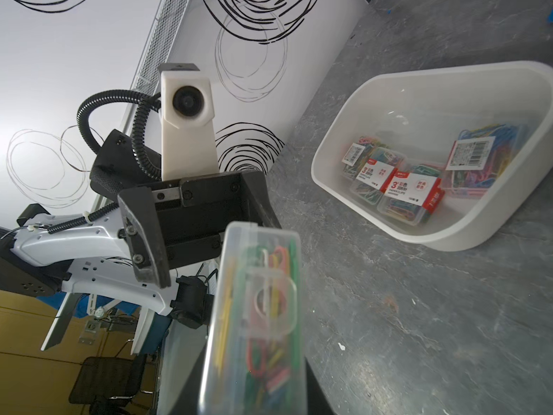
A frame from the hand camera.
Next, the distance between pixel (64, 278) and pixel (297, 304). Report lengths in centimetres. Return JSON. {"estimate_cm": 46.7}
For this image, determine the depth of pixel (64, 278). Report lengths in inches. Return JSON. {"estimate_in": 13.9}
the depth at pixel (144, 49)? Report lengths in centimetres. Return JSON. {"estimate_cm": 50.1}
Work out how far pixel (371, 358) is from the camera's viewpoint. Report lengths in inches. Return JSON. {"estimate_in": 11.0}
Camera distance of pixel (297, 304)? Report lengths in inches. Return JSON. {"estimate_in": 2.6}
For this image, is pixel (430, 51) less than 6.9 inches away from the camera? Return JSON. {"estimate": false}
